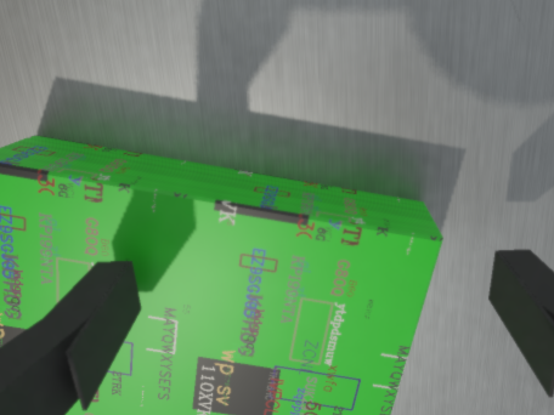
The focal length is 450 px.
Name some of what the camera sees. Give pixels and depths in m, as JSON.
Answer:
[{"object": "box", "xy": [220, 328], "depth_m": 0.133}]

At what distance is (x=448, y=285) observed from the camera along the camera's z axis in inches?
5.97

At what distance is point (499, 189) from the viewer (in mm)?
137

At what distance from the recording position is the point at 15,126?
0.477ft

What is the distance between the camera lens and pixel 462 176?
0.447 ft

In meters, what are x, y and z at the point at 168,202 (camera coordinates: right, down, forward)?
(-0.028, -0.002, 0.119)

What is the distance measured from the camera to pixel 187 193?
119 mm

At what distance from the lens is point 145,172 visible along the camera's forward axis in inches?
5.06

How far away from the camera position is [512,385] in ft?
0.541

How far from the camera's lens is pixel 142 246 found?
12.5 cm
